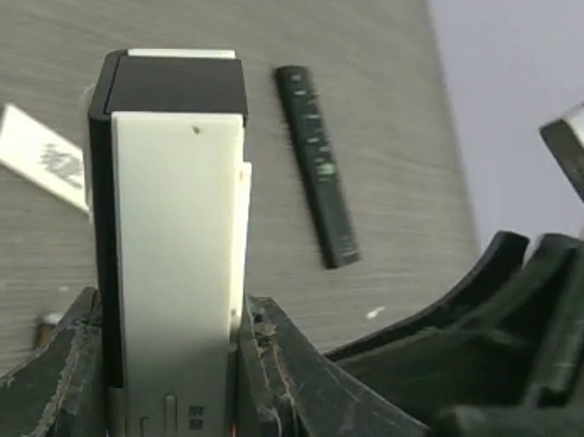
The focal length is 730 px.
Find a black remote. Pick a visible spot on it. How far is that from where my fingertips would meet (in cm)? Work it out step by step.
Where the fingertips would meet: pixel (181, 314), depth ≈ 14.9 cm
Black remote: pixel (294, 78), depth ≈ 53.1 cm
Ahead = object depth − fingertip depth = 53.1 − 14.9 = 38.2 cm
Right of the fingertips ≈ 7.4 cm
Down from the fingertips ≈ -12.5 cm
Straight-line distance = √(ahead² + right² + down²) = √(38.2² + 7.4² + (-12.5)²) = 40.9 cm
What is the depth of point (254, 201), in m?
0.476
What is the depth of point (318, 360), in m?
0.105
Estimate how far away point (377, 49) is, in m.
0.698
